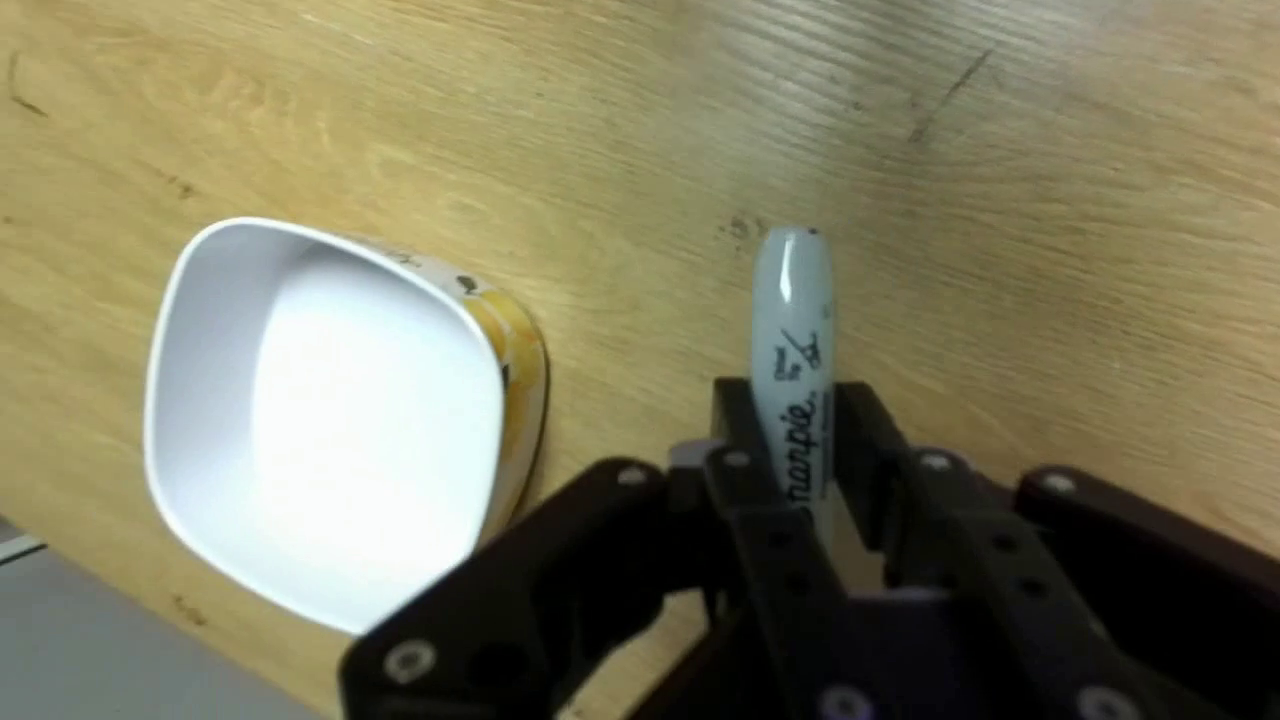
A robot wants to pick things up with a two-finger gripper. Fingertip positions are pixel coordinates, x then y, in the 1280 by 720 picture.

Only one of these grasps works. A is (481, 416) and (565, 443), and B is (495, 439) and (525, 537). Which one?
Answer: A

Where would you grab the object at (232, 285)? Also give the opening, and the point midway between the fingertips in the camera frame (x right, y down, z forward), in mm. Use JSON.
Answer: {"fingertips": [[361, 632], [376, 504]], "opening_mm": 71, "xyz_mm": [-136, 102, 362]}

